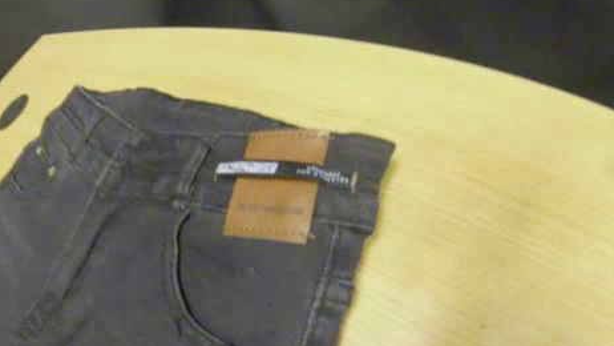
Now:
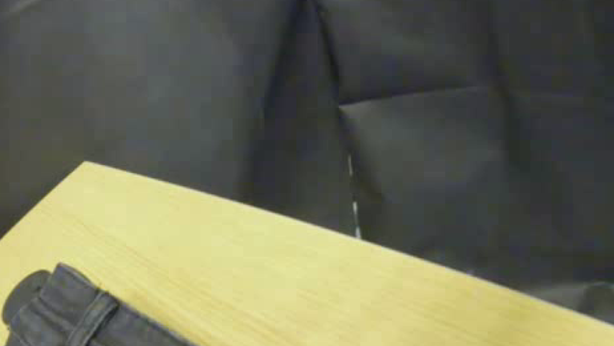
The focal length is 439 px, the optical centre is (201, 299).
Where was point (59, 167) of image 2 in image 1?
[25, 41]
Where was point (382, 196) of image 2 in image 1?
hidden
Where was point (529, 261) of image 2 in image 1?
hidden
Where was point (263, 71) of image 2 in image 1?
out of view
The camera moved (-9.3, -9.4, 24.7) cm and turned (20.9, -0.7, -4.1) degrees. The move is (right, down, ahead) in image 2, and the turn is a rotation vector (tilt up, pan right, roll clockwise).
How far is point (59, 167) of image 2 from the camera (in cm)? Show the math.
In image 1: (25, 41)
Lens distortion: too large to triangulate
Depth by eye ≈ 41.5 cm
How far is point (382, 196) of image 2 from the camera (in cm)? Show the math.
In image 1: hidden, so can't triangulate
Depth by eye ≈ 68.0 cm
